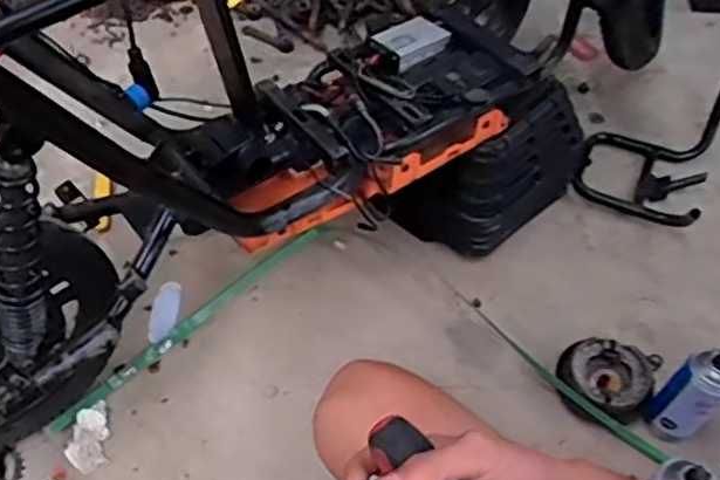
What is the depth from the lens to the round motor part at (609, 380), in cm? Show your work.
Edges: (555, 365), (662, 365)
True size parallel to the image plane: about 14.9 cm
Size in the image = 662 - 555 = 107 px
Focal length: about 720 px
Distance = focal length * true size / size in the image = 720 * 14.9 / 107 = 100.3 cm
